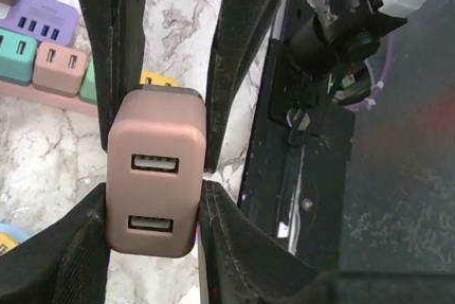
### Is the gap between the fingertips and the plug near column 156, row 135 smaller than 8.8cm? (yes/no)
Yes

